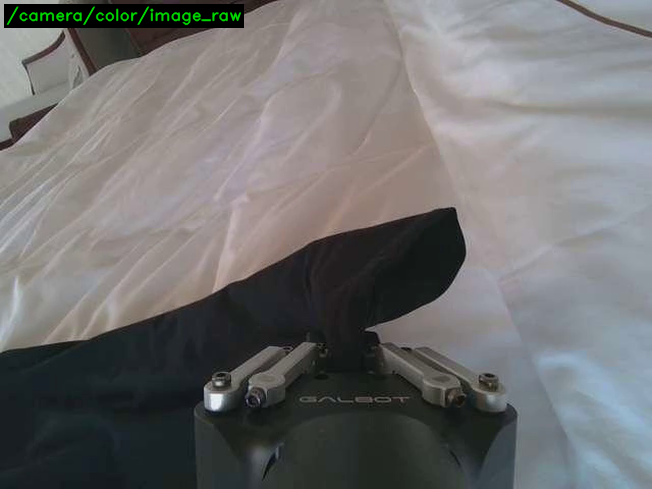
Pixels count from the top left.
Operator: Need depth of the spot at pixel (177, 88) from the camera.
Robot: 95.7 centimetres
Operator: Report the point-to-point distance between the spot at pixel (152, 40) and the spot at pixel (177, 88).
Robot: 229.0 centimetres
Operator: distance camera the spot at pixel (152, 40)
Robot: 278.8 centimetres
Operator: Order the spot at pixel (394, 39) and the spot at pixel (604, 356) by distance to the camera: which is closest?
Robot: the spot at pixel (604, 356)
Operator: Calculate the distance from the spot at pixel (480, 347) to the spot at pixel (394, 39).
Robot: 65.7 centimetres
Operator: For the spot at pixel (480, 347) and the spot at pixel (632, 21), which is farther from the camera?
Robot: the spot at pixel (632, 21)
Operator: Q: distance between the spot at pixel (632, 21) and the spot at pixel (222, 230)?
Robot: 42.6 centimetres
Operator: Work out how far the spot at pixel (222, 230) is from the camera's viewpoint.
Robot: 47.2 centimetres
